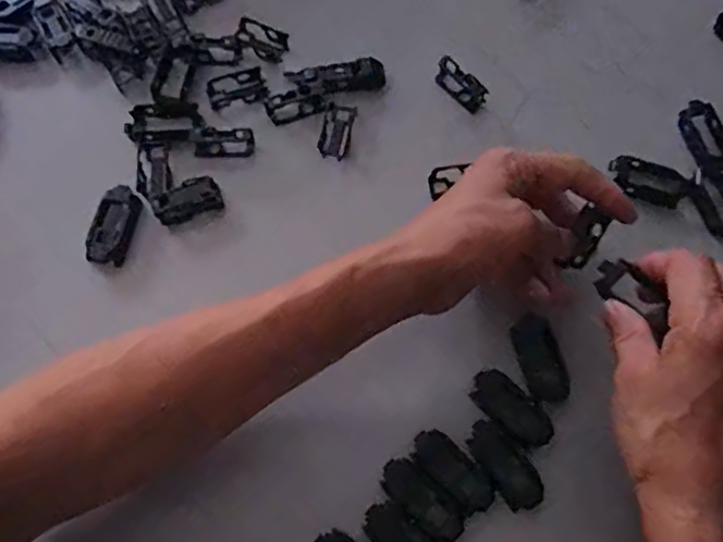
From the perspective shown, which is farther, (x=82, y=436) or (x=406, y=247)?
(x=406, y=247)

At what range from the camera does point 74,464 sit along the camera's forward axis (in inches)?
11.08

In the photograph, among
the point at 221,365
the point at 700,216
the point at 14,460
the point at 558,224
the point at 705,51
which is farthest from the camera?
the point at 705,51

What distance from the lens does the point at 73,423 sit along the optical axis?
0.279 m

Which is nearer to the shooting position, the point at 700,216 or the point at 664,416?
the point at 664,416

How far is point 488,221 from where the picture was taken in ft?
1.044

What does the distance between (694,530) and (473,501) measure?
4.32 inches

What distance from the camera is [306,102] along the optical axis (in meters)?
0.433

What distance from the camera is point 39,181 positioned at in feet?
1.423

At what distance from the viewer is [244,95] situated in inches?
17.34

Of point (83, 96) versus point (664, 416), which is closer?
point (664, 416)

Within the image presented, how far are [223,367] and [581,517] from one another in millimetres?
210

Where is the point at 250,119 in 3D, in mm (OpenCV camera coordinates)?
(-75, -103, 439)

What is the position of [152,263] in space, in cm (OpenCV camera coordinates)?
(-13.0, -0.4, 40.1)

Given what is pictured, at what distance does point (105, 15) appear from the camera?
17.82 inches

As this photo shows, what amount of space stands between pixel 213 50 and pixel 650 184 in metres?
0.305

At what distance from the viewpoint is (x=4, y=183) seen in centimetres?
43.0

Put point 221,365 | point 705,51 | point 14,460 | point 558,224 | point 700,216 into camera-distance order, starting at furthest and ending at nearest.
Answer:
point 705,51 → point 700,216 → point 558,224 → point 221,365 → point 14,460

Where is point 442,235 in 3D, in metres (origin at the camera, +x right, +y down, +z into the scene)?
(0.040, -0.017, 0.318)

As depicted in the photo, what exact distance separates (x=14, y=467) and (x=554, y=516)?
0.877ft

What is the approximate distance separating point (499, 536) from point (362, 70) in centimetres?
30.1

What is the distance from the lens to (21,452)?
271 millimetres

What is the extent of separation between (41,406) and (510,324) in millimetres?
245
